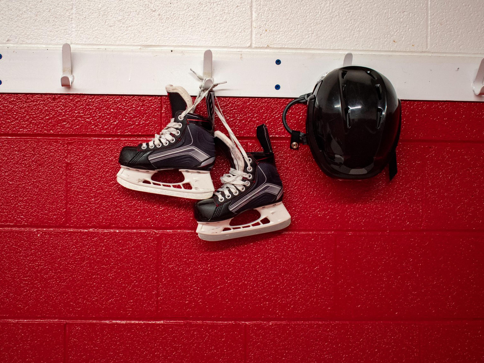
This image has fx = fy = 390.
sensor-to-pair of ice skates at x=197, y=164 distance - 852 mm
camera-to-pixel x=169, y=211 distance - 892 mm
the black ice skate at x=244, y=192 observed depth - 851 mm
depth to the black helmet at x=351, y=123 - 808 mm
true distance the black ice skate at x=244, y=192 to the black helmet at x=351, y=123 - 265 mm
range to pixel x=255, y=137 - 905 mm
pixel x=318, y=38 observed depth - 911 mm
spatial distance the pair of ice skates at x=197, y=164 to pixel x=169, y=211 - 130 mm
